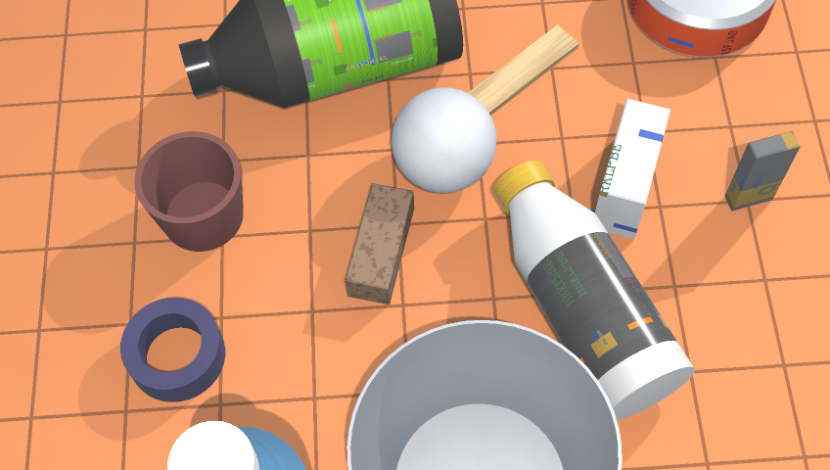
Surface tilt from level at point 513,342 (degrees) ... 80
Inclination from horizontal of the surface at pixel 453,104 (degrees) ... 16
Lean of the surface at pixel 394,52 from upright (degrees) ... 17
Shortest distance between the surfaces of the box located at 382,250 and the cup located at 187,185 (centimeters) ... 6.5
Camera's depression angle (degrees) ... 63
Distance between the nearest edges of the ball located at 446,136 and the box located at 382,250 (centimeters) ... 0.4
